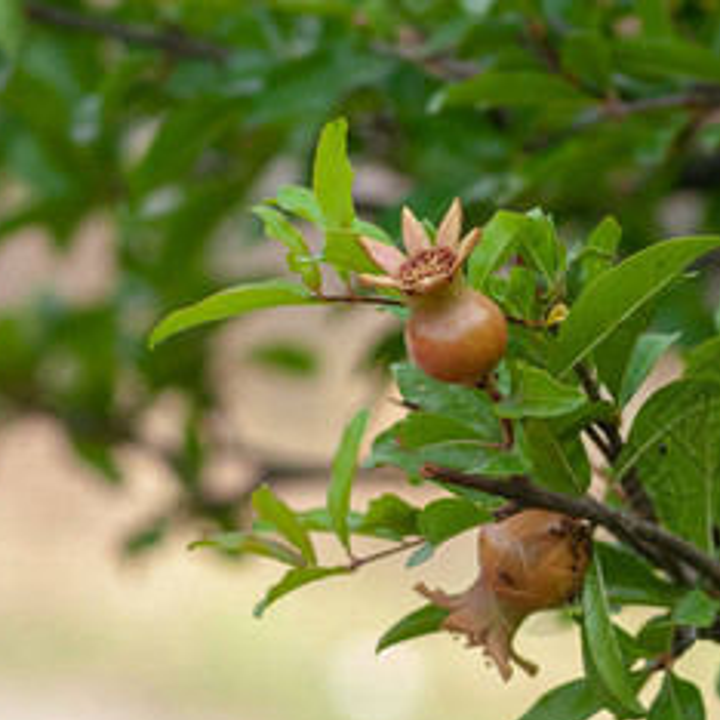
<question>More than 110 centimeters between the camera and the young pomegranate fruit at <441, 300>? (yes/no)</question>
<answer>no</answer>
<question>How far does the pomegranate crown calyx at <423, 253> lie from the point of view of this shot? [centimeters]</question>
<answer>about 58.4 centimeters</answer>
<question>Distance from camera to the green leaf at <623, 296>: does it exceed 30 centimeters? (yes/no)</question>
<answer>yes</answer>
